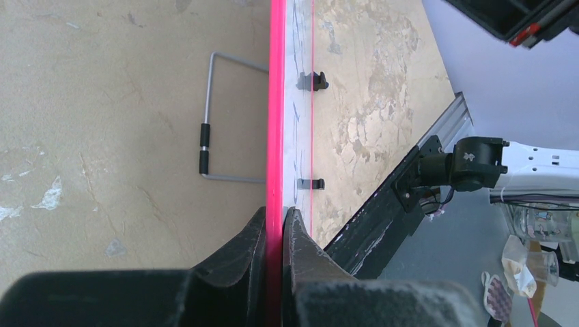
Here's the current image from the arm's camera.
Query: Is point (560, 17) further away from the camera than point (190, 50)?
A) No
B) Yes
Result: A) No
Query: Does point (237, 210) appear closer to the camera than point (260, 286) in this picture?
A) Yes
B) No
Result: B) No
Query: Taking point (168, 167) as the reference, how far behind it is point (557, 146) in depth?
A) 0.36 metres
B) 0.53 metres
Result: A) 0.36 metres
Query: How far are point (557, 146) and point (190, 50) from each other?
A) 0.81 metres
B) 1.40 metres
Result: A) 0.81 metres
